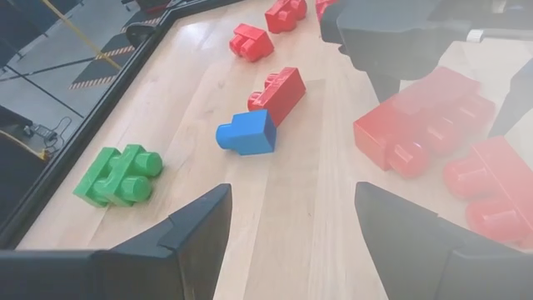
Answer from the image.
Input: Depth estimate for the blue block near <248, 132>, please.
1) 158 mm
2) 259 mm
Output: 2
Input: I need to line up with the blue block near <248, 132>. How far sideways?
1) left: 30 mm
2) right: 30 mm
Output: 1
